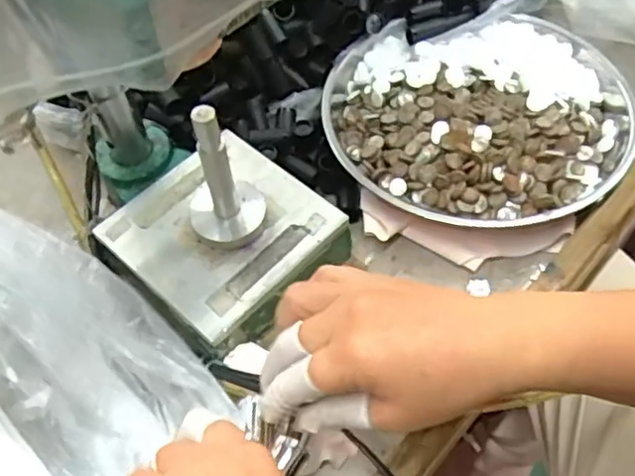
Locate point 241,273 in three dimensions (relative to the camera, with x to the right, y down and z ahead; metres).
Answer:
(-0.048, 0.022, 0.402)

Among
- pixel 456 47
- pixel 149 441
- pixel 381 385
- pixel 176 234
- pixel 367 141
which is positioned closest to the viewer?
pixel 381 385

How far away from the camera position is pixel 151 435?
37.4cm

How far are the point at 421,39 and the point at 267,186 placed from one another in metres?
0.20

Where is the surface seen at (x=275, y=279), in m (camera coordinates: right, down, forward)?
(-0.026, 0.026, 0.396)

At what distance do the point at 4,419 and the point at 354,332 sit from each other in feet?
0.65

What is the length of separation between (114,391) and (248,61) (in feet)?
0.91

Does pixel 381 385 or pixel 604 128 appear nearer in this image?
pixel 381 385

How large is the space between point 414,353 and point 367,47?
1.048ft

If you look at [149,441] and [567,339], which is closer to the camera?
[567,339]

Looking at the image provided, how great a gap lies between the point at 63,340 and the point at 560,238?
331 millimetres

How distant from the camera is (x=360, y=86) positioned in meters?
0.52

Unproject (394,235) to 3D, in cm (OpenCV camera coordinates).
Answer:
(5.6, -0.2, 46.2)

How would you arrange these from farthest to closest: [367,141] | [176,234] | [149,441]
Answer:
[367,141]
[176,234]
[149,441]

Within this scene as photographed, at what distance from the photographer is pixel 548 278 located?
0.42m

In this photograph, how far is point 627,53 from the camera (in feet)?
1.81

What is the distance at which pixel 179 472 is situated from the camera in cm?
29.6

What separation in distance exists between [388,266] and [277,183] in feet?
0.33

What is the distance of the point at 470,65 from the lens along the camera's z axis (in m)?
0.50

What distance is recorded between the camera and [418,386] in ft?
0.97

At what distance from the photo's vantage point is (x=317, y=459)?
37.5 cm

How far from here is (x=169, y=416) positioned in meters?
0.39

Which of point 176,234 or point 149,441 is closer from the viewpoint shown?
point 149,441
